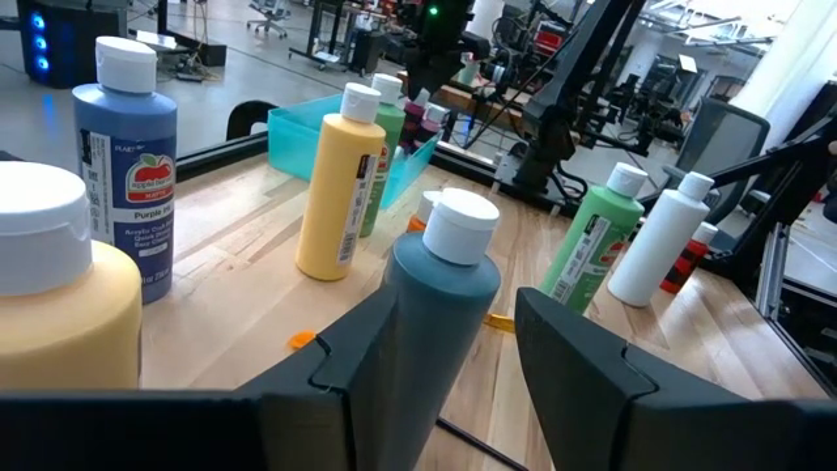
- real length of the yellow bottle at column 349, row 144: 17 cm.
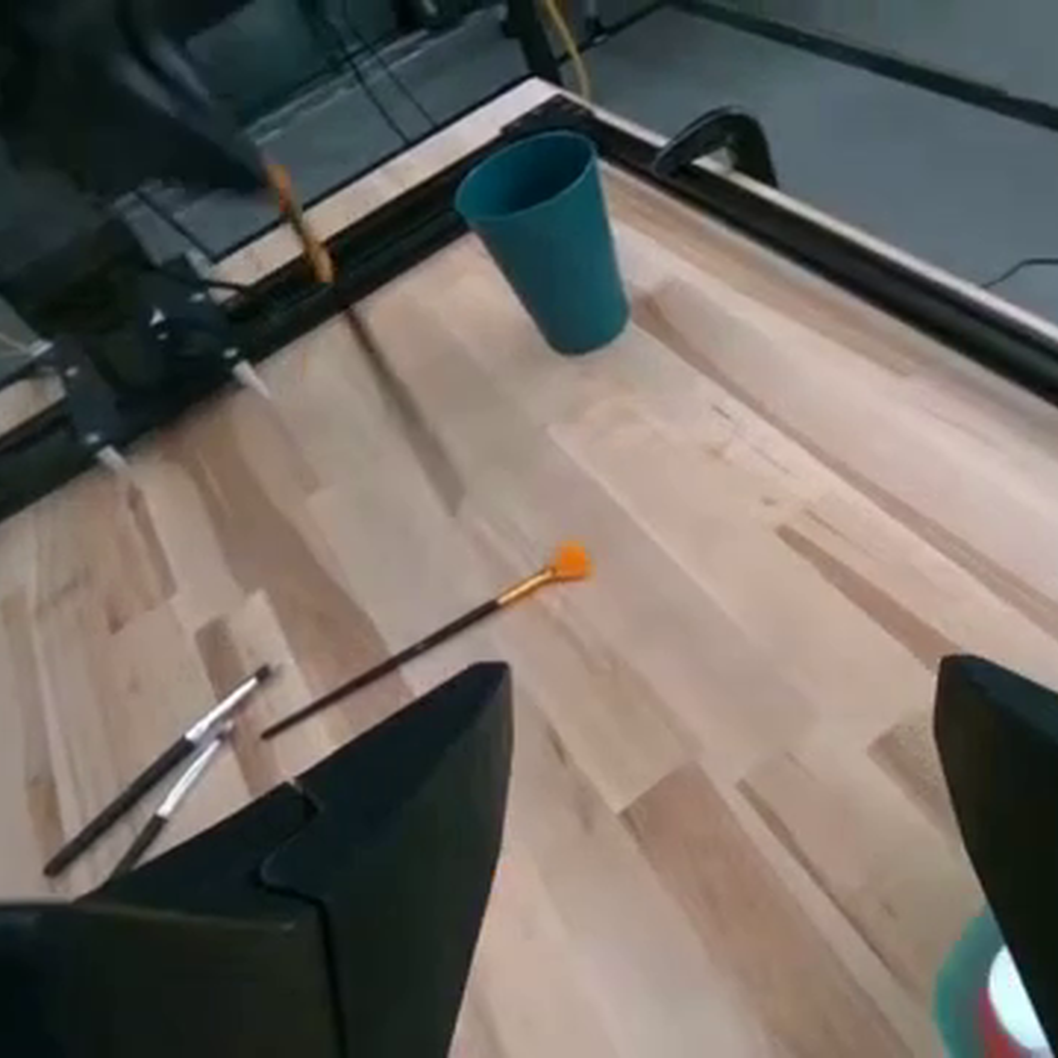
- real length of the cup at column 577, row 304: 12 cm.
